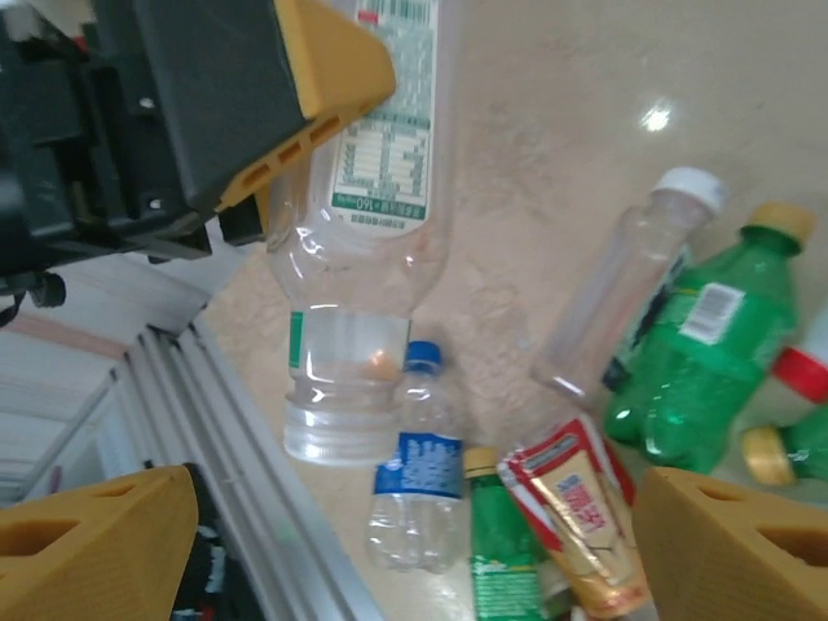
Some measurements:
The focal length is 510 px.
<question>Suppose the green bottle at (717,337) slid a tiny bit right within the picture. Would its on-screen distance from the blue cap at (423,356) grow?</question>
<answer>Yes.</answer>
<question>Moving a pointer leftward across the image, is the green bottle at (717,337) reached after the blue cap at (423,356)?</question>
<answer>No.</answer>
